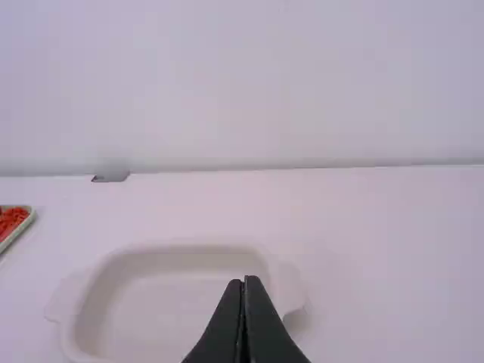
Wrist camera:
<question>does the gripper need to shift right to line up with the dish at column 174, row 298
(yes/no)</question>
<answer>no</answer>
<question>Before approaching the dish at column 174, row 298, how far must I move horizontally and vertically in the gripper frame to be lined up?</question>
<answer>left by 7.6 centimetres, down by 17.9 centimetres</answer>
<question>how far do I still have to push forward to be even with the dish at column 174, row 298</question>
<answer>16.6 centimetres</answer>
